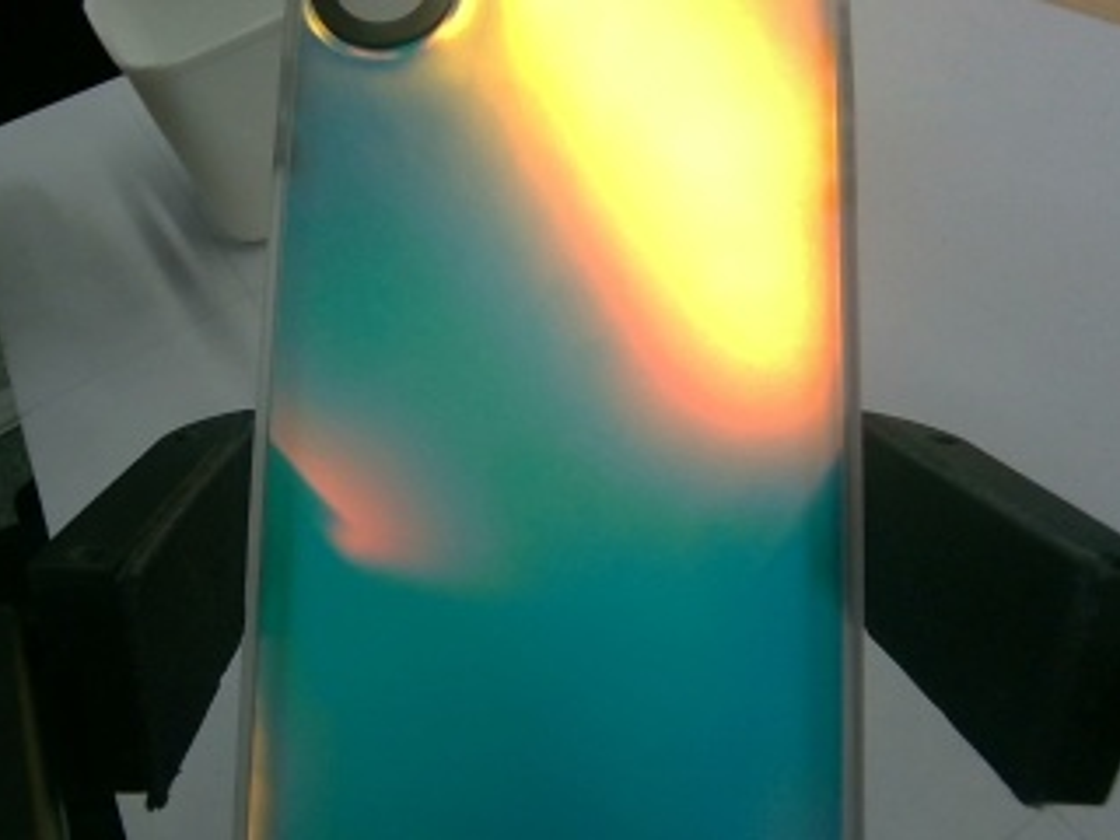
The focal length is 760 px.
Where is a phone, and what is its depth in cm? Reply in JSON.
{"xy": [561, 435], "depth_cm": 8.1}
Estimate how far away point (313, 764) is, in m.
0.079
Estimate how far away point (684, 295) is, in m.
0.083
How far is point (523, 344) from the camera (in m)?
0.081
